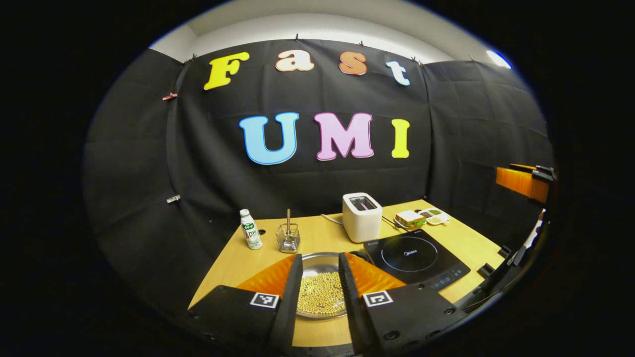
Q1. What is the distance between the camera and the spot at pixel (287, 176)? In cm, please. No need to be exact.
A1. 91 centimetres.

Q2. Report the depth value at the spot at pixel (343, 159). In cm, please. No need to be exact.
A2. Depth: 93 centimetres.

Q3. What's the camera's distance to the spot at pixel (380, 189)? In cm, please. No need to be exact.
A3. The spot at pixel (380, 189) sits about 101 centimetres away.

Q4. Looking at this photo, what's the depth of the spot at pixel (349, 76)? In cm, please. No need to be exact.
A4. About 80 centimetres.

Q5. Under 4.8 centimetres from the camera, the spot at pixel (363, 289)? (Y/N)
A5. N

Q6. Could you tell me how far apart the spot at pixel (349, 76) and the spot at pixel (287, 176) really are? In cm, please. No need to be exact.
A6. Just about 81 centimetres.

